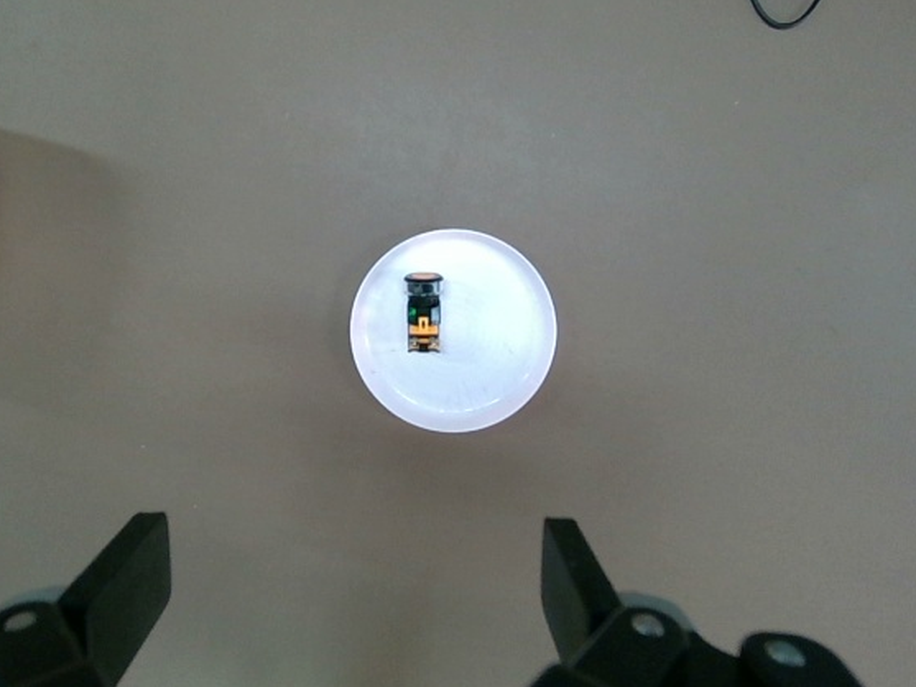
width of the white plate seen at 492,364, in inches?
Approx. 7.2 in
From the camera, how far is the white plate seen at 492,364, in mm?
Approx. 586 mm
